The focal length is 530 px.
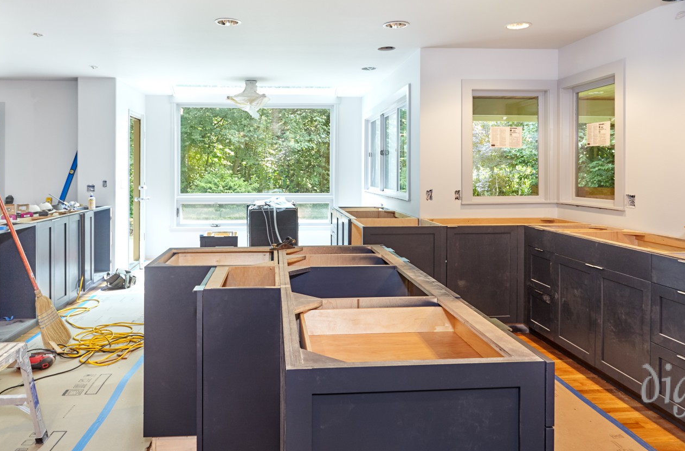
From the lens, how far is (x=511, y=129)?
15.9 feet

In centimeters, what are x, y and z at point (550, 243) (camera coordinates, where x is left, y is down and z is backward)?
(-151, 12, -401)

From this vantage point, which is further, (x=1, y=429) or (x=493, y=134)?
(x=493, y=134)

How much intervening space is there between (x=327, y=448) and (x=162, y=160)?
23.1 ft

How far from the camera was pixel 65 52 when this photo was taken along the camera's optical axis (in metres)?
4.78

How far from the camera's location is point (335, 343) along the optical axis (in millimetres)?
1486

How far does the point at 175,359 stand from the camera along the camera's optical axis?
7.98 feet

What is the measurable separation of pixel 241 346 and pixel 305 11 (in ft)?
8.12

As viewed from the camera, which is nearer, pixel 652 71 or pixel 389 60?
pixel 652 71

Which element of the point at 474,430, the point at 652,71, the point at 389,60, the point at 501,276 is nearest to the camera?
the point at 474,430

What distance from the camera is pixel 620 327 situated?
3.29m

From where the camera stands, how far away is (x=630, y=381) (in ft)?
10.6

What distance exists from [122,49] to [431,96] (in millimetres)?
2830

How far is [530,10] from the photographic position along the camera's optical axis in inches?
142

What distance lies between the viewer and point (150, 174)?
746 centimetres

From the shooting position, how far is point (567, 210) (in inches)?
188

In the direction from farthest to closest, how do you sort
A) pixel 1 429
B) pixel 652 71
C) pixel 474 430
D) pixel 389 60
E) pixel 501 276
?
pixel 389 60
pixel 501 276
pixel 652 71
pixel 1 429
pixel 474 430

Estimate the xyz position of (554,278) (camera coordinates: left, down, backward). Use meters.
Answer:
(-1.53, 0.37, -3.99)

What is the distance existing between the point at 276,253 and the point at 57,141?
5039 millimetres

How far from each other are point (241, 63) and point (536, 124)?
292cm

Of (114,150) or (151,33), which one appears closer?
(151,33)

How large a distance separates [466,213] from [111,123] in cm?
422

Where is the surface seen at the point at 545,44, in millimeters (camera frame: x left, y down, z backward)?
(-1735, -1559, -4587)
